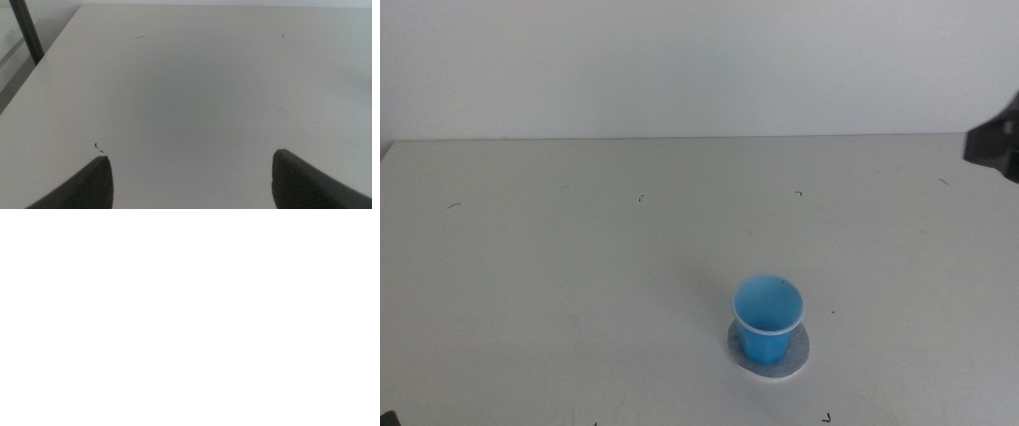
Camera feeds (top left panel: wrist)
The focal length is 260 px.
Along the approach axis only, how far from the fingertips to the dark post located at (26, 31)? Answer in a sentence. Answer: Depth-wise, along the approach, the dark post located at (26, 31) lies in front of the fingers by 307 mm.
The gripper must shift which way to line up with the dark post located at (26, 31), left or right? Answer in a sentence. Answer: To reach the dark post located at (26, 31), the hand has to go left.
